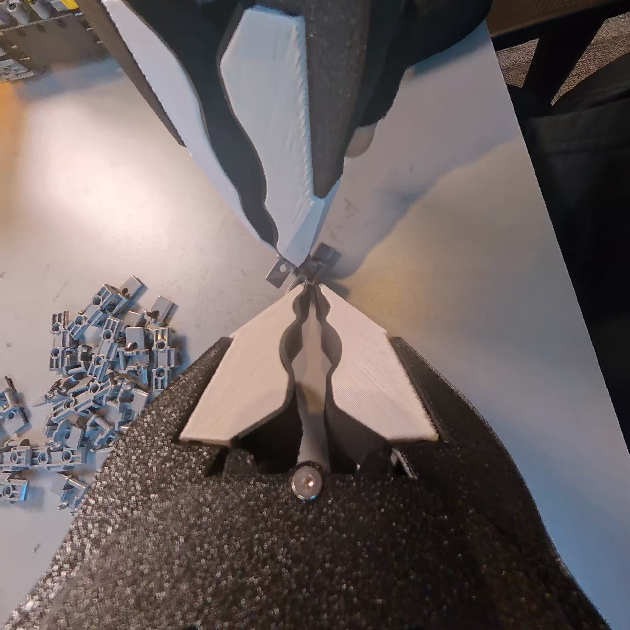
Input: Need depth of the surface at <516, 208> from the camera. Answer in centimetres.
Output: I'd estimate 14.6cm.
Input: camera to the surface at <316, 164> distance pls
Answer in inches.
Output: It's roughly 2.9in from the lens.
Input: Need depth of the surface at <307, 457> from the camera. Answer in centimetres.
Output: It's 14.2cm away.
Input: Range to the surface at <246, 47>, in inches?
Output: It's 2.3in away.
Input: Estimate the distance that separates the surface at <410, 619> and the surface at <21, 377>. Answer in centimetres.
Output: Close to 25.2cm.
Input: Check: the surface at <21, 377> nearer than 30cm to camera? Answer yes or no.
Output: Yes.
